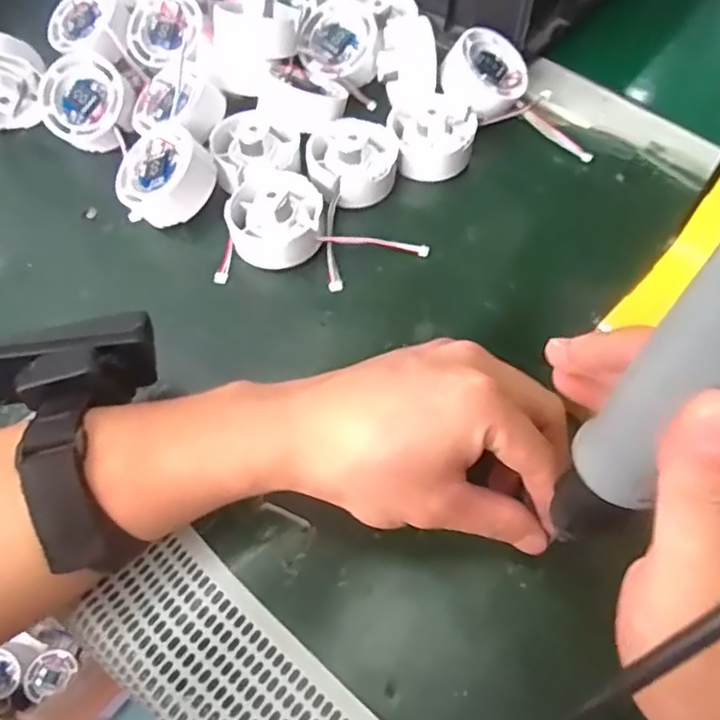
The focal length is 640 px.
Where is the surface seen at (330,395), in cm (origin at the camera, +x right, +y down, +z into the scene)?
(-1.2, 1.4, 25.6)

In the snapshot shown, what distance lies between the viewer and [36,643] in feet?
2.453

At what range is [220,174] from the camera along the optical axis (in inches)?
14.98

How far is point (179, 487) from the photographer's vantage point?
0.801 feet

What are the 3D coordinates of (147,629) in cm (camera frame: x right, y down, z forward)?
(-8.8, 11.1, 26.8)

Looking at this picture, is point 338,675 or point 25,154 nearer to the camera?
point 338,675

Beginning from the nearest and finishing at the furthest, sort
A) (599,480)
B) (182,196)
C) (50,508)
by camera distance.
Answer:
(599,480)
(50,508)
(182,196)

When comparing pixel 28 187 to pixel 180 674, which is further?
pixel 28 187

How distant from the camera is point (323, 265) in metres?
0.371

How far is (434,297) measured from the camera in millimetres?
354

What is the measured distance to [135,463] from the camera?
24.4cm

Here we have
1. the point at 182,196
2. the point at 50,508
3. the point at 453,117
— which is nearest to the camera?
the point at 50,508

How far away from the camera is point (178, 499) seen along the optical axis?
246 millimetres

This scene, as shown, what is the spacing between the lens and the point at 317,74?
0.421 meters

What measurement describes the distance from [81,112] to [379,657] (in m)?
0.359

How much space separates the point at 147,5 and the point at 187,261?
0.646ft

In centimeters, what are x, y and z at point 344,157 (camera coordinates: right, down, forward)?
(-0.9, -12.2, 38.0)

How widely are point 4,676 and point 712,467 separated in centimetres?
82.7

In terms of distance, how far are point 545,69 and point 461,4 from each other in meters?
0.075

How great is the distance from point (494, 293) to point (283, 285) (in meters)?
0.120

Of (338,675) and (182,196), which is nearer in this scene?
(338,675)

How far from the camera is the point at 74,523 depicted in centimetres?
24.2

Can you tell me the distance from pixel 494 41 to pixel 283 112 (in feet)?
0.487
